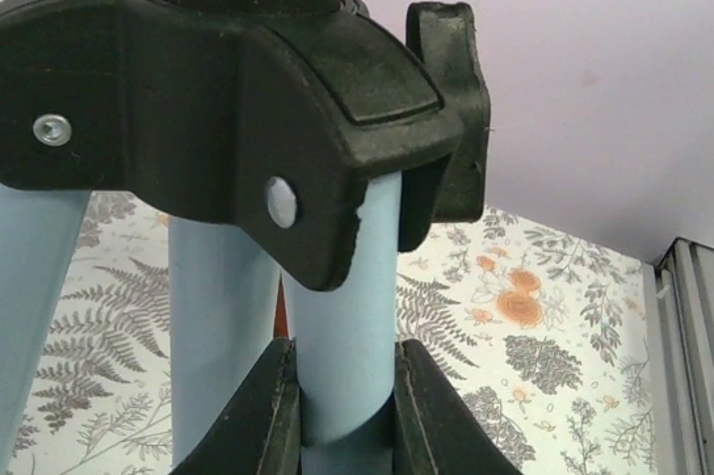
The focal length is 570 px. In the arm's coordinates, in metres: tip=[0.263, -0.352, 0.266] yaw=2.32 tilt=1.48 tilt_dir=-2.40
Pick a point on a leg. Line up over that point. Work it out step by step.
Leg: at (30, 221)
Going straight down, the gripper lands at: (347, 371)
Gap right in the image: about -0.055 m
Gap up in the image: about 0.011 m
Image right, in the arm's axes = (cos(yaw), sin(yaw)) = (cos(2.32), sin(2.32)) = (-0.681, 0.732)
Image up, in the arm's axes = (-sin(yaw), cos(yaw)) = (-0.732, -0.681)
Move = gap right * image right + gap up * image up = -0.055 * (-0.681, 0.732) + 0.011 * (-0.732, -0.681) = (0.029, -0.048) m
New position = tip + move = (0.263, -0.352) + (0.029, -0.048) = (0.292, -0.400) m
Length of the move = sqrt(0.029^2 + (-0.048)^2) = 0.056 m
Lined up to begin with (within 0.02 m)? 0.056 >= 0.02, so no
